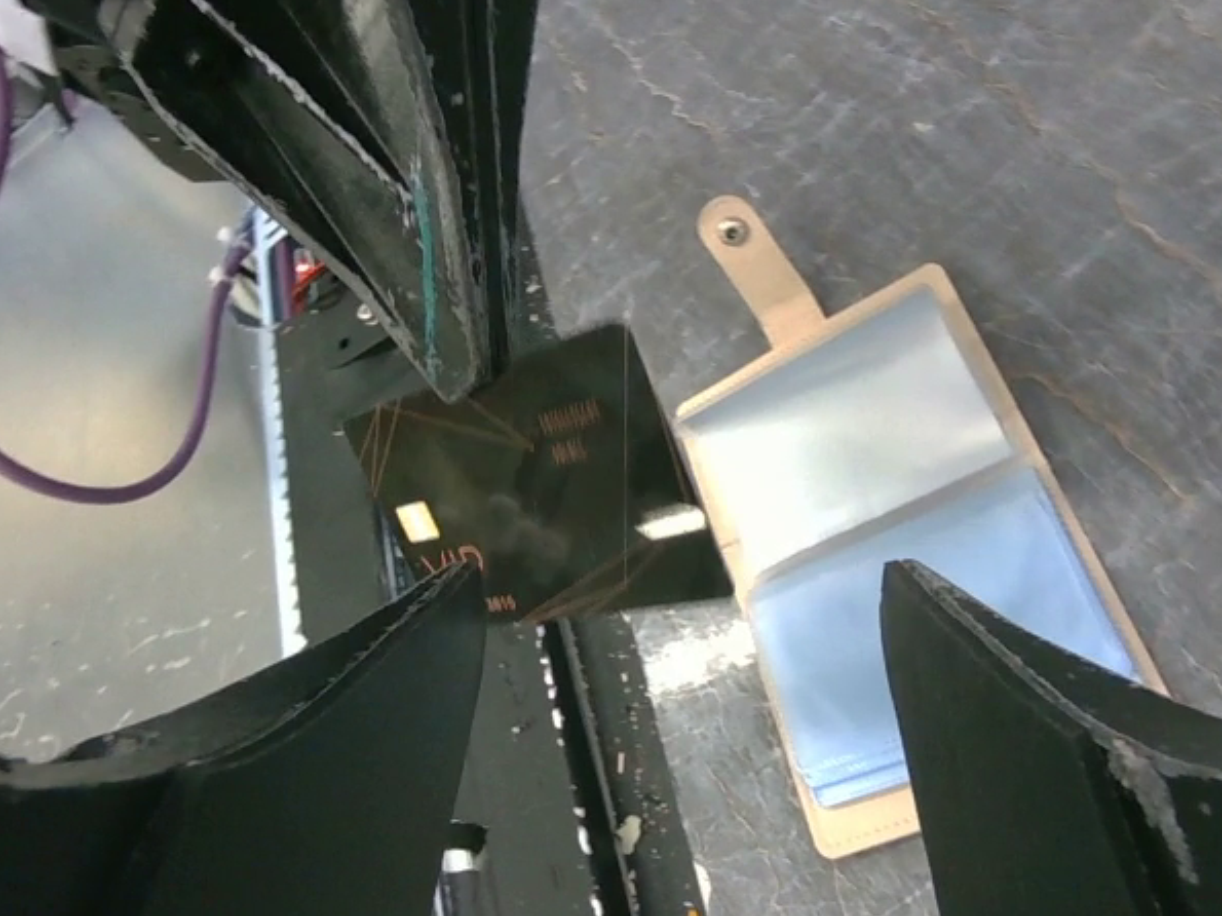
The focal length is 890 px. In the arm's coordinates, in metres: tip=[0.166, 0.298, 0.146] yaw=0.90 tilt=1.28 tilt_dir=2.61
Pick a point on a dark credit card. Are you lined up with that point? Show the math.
Dark credit card: pixel (528, 477)
Spot straight below the gripper: (707, 589)
Offset right in the image ~ -0.032 m
Offset up in the image ~ 0.023 m
Image right, in the arm's axes = (cos(yaw), sin(yaw)) = (cos(0.90), sin(0.90)) = (0.622, 0.783)
Image up, in the arm's axes = (-sin(yaw), cos(yaw)) = (-0.783, 0.622)
Move = offset right * image right + offset up * image up = -0.032 * (0.622, 0.783) + 0.023 * (-0.783, 0.622) = (-0.038, -0.011) m
Goal = tip + move = (0.166, 0.298) + (-0.038, -0.011) = (0.128, 0.287) m
Distance to move = sqrt((-0.038)**2 + (-0.011)**2) = 0.040 m
Lined up (within 0.02 m)? 0.040 >= 0.02, so no
